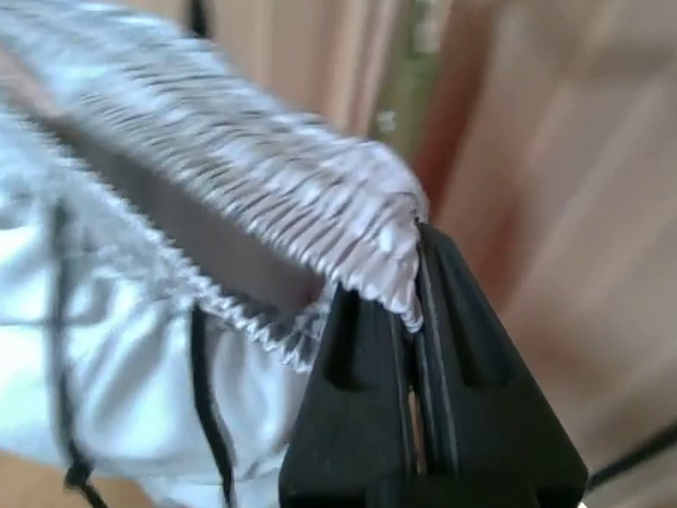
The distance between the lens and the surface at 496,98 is 62.8 cm.
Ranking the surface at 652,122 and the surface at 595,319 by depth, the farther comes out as the surface at 595,319.
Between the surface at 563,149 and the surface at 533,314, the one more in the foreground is the surface at 563,149.
